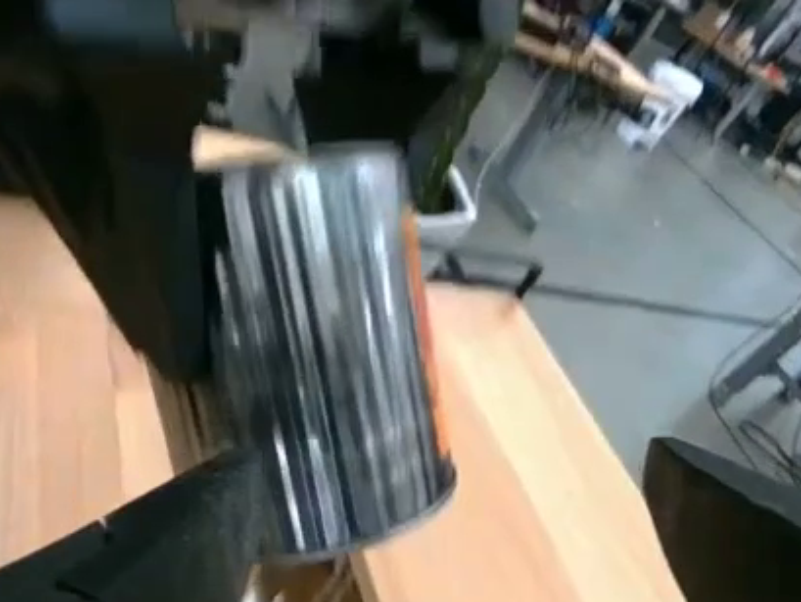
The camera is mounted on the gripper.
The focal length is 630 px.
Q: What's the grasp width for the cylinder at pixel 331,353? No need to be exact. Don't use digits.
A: two inches
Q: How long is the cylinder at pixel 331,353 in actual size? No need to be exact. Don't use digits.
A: three inches
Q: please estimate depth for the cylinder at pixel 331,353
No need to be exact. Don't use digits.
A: six inches
